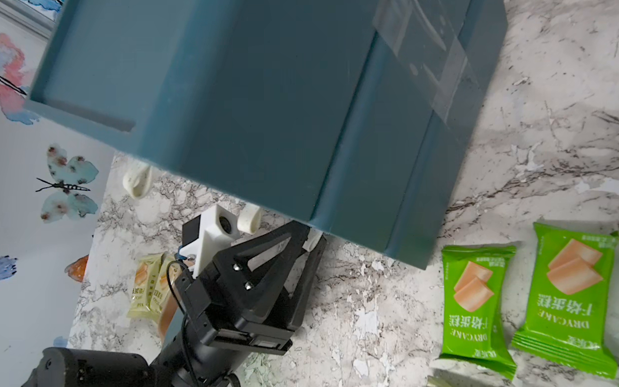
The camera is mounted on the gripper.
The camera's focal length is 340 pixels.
Question: Quick one: the surface at (533, 5) nearer the lens than the surface at (135, 319)?
Answer: Yes

Question: How far is the surface at (580, 379) from the surface at (135, 319)?
Answer: About 55.4 cm.

Question: If you measured from the camera, would the surface at (321, 73) or the surface at (415, 106) be closer?
Answer: the surface at (321, 73)

Question: What is the distance between the surface at (250, 48) and the surface at (415, 106), measured point to point?
Answer: It comes to 11.1 cm.

Question: Is the surface at (457, 11) further back in the scene than the surface at (250, 48)?
Answer: Yes

Question: Distance of the surface at (580, 379) from the lens?
Answer: Depth: 18.3 cm.

Question: What is the true 3D distance from the surface at (533, 5) to the surface at (457, 11)?
Answer: Straight line: 12.7 cm.

